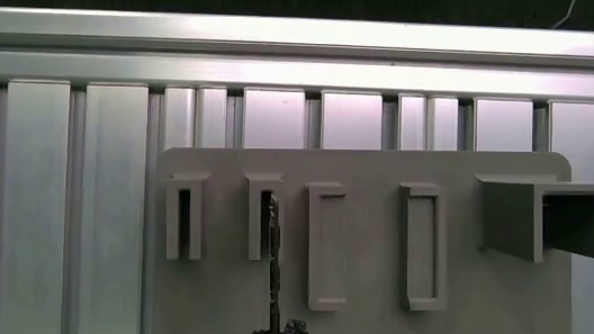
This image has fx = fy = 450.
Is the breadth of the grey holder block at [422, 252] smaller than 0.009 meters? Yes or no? No.
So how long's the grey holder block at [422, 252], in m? 0.059 meters.
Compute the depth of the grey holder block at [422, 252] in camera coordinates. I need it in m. 0.210 meters.
